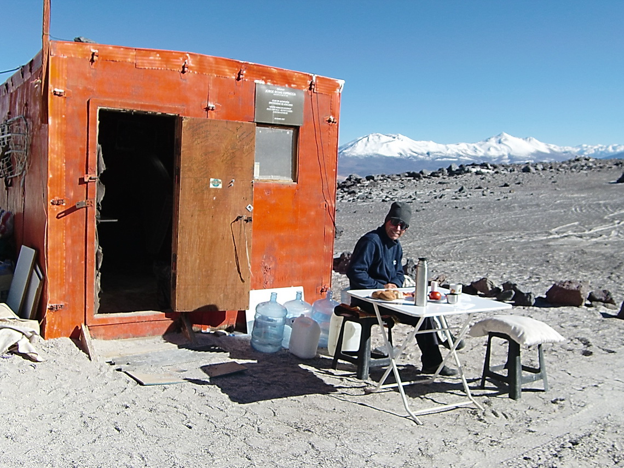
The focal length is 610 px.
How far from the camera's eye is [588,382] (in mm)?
5660

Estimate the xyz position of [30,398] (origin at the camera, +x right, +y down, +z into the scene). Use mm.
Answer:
(-2241, 1309, 4895)

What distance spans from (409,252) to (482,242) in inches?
86.7

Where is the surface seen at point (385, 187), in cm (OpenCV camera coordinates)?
(340, -215, 2833)

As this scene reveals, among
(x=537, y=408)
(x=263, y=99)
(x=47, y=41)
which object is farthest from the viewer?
(x=263, y=99)

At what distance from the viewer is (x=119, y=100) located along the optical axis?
6.35 metres

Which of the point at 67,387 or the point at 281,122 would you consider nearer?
the point at 67,387

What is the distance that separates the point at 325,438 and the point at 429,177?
27.5m

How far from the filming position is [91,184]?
6320 mm

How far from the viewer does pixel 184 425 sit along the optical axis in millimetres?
4508

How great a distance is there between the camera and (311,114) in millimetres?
7551

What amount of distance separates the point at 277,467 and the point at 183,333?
3271mm

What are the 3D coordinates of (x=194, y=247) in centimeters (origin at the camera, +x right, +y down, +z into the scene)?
(-127, 14, 659)

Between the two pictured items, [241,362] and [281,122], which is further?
[281,122]

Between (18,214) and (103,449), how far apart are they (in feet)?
15.3

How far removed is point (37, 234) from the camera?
6.63 meters

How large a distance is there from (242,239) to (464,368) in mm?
2748

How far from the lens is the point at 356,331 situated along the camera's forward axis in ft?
20.9

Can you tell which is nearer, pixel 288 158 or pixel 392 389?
pixel 392 389

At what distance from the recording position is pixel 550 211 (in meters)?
20.1

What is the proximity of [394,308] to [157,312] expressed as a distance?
3176 millimetres

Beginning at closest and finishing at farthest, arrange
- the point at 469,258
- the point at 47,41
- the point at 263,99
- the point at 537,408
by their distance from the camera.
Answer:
the point at 537,408 < the point at 47,41 < the point at 263,99 < the point at 469,258

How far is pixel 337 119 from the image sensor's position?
7805mm
